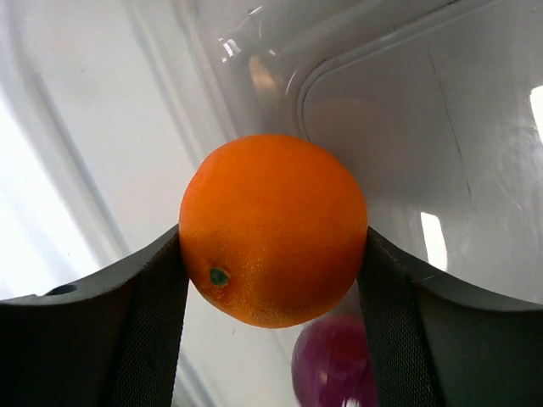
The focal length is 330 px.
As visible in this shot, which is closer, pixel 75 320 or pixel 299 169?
pixel 75 320

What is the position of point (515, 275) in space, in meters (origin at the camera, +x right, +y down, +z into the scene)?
(0.104, 0.033, 0.130)

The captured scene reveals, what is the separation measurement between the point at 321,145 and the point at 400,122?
36mm

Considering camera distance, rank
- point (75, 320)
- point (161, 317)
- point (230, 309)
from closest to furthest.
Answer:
point (75, 320) → point (161, 317) → point (230, 309)

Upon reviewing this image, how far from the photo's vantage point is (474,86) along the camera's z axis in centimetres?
11.5

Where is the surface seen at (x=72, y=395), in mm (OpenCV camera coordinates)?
(-40, 41, 63)

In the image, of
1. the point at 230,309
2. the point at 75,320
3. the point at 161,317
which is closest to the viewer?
the point at 75,320

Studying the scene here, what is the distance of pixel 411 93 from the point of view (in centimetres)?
12.5

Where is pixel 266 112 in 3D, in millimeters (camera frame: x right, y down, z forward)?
(-2, -41, 156)

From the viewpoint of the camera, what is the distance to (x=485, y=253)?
13.2cm

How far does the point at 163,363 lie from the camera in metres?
0.108

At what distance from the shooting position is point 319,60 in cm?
13.2

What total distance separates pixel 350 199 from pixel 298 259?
0.033 meters

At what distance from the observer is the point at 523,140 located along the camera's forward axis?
11.3cm

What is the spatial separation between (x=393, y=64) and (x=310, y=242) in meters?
0.076

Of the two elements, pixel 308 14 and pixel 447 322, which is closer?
pixel 447 322

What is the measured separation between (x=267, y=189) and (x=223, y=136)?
0.194 ft

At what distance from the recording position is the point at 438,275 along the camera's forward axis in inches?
3.41

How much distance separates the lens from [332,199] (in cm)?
12.4

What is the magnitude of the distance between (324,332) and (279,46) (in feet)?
0.462

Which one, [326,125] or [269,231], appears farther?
[326,125]

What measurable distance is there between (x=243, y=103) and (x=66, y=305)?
0.396 feet

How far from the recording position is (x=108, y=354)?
76 millimetres
